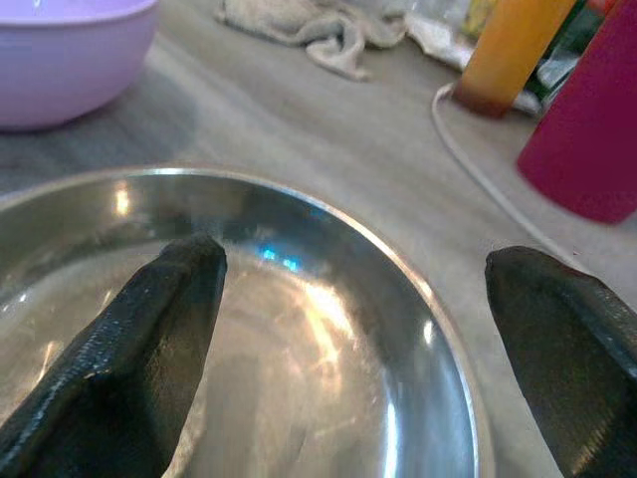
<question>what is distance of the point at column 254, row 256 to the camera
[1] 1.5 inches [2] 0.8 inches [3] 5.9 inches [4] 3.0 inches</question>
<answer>3</answer>
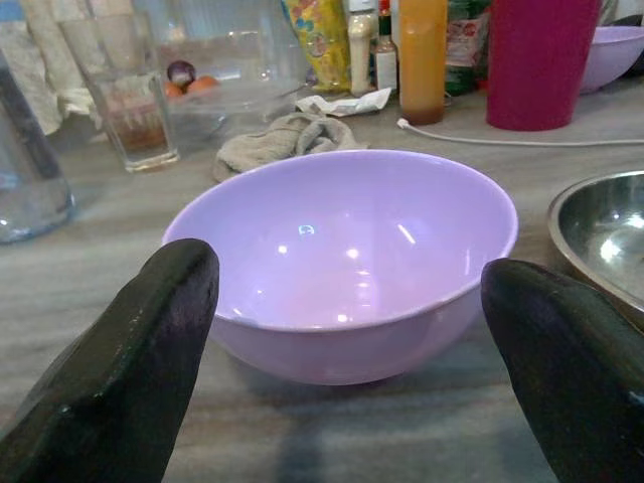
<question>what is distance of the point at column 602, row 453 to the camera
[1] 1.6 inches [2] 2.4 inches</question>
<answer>2</answer>
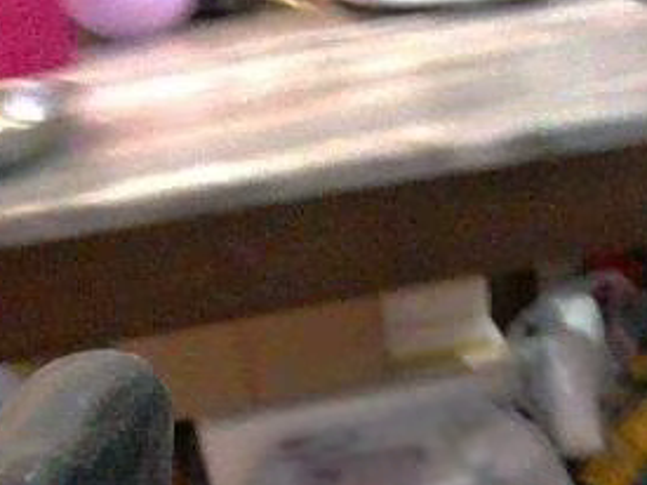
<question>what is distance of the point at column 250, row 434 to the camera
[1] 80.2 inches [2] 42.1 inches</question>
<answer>2</answer>
